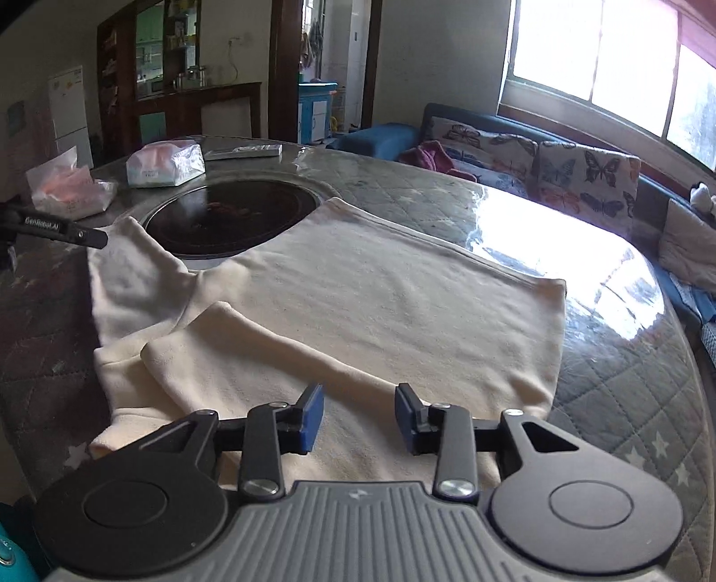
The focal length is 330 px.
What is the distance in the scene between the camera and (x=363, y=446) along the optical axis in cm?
16.9

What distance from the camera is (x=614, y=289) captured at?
0.33 metres

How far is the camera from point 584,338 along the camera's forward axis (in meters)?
0.26

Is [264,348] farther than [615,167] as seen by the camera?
No

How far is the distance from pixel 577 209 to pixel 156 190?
1.79 m

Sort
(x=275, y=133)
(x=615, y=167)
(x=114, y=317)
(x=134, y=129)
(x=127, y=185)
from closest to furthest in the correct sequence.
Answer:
(x=114, y=317) < (x=127, y=185) < (x=615, y=167) < (x=275, y=133) < (x=134, y=129)

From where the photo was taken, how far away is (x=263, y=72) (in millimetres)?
2020

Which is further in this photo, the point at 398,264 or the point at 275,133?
the point at 275,133

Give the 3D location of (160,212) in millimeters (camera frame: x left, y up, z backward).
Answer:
(276, 139, -401)

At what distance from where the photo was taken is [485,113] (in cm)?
164.5

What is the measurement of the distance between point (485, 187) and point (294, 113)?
95.96 inches

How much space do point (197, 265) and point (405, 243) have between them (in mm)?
216

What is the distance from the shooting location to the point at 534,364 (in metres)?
0.22

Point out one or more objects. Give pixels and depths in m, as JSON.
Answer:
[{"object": "table", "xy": [627, 403], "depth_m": 0.201}, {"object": "cream sweater", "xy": [358, 305], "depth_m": 0.263}]

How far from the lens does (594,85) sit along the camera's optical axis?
1.64 m

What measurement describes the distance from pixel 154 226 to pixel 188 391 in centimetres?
30.6

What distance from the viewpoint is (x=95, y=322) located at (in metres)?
0.22

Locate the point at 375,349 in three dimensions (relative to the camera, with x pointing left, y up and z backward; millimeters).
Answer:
(-14, -26, -230)
